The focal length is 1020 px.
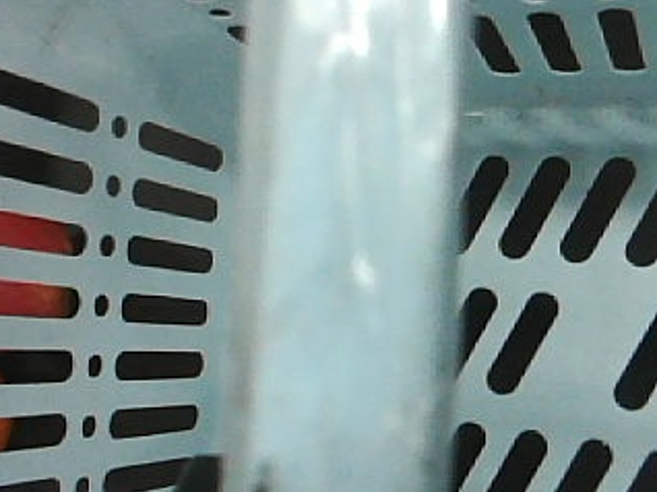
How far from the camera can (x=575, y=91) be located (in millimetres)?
296

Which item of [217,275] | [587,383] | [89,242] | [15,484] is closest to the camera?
[15,484]

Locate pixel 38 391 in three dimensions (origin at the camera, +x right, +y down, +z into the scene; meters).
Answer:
(-0.073, 0.037, 0.254)

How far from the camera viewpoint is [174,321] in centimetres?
31.7

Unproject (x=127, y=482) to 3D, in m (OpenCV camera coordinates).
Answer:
(-0.058, 0.068, 0.289)

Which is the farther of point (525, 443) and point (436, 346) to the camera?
point (525, 443)

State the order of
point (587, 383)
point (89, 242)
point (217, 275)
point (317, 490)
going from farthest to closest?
point (217, 275) > point (587, 383) > point (89, 242) > point (317, 490)

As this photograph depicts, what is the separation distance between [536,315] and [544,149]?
0.05 meters

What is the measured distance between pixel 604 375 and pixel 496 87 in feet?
0.30

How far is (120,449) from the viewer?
0.938 feet

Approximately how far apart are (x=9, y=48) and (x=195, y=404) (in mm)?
131

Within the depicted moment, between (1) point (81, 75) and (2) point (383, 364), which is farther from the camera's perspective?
(1) point (81, 75)

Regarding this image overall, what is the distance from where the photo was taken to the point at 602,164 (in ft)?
1.02

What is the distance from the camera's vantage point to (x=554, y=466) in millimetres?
308

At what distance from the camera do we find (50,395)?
258mm

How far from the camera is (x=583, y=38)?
0.26 m

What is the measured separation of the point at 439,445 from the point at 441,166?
0.02 m

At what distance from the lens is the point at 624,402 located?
0.30 meters

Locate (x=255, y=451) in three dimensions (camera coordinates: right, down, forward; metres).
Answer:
(-0.006, 0.016, 0.077)

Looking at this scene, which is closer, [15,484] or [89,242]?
[15,484]

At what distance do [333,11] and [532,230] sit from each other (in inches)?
9.83

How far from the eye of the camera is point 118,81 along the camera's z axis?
271 mm

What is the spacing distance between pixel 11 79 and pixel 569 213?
168 mm
